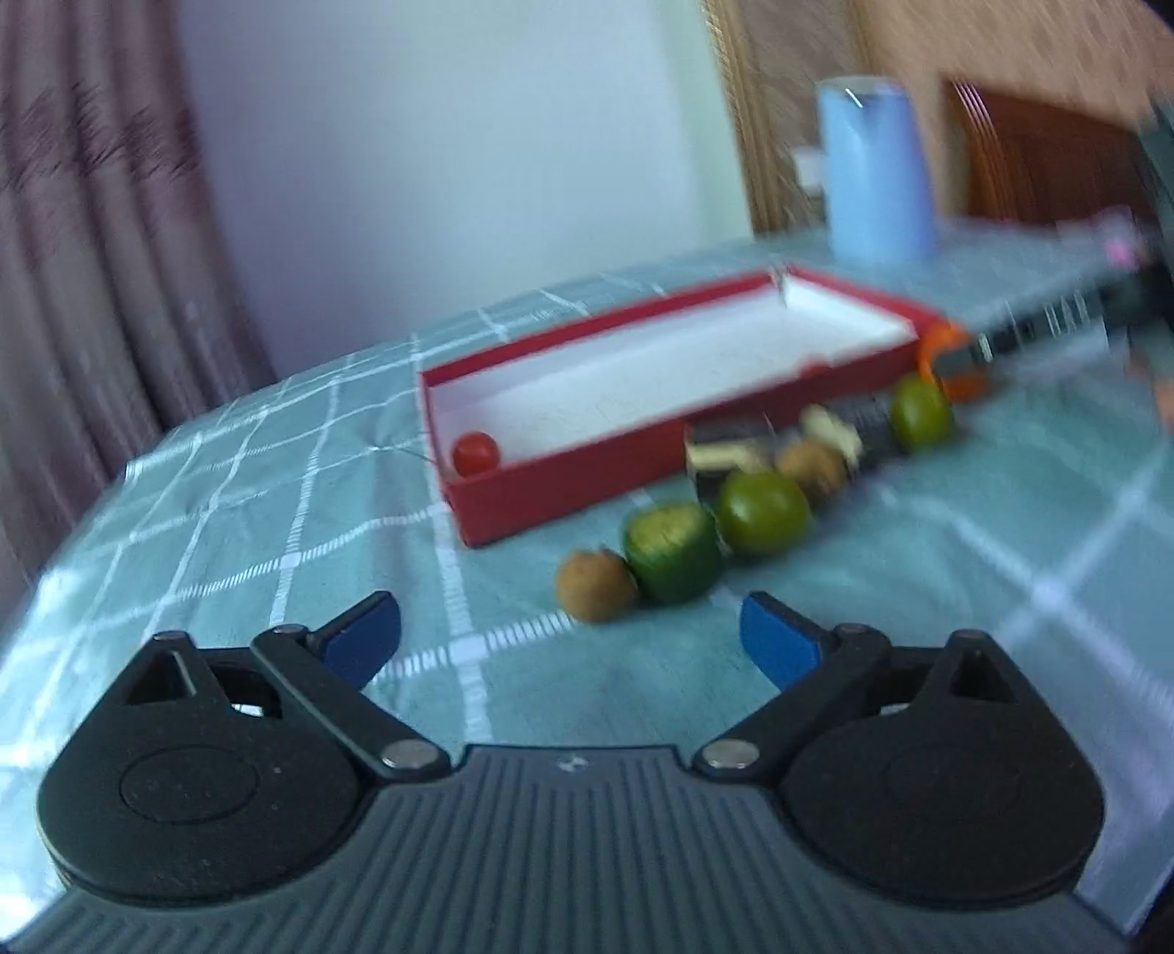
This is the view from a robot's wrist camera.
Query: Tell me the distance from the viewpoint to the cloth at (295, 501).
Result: 0.324 meters
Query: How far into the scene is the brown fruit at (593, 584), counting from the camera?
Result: 0.176 meters
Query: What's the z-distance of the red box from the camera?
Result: 0.348 meters
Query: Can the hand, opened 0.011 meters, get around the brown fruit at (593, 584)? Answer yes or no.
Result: No
